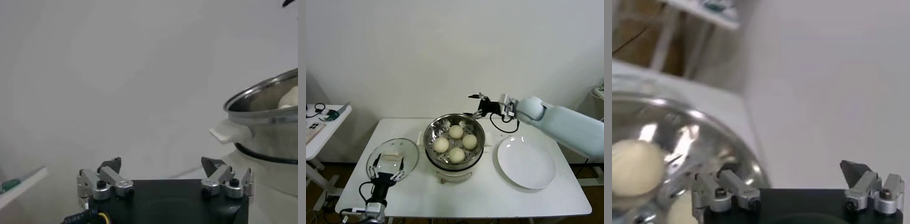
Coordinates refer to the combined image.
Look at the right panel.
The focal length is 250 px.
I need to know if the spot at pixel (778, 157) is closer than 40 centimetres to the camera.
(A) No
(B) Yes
A
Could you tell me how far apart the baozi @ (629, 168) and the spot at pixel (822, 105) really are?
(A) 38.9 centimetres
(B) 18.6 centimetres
A
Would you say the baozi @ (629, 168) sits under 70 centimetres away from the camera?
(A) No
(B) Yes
B
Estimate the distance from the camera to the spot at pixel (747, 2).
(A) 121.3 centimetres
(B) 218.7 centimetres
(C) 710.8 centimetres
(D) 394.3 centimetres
A
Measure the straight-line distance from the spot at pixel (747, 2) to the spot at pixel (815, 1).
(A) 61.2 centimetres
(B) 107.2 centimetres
A
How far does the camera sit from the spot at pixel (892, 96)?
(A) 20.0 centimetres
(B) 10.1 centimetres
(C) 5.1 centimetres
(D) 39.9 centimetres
D
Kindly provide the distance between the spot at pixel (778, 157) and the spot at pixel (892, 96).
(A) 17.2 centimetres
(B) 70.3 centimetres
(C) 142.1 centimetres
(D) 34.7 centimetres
D
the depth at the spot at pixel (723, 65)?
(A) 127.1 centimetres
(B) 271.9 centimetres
A
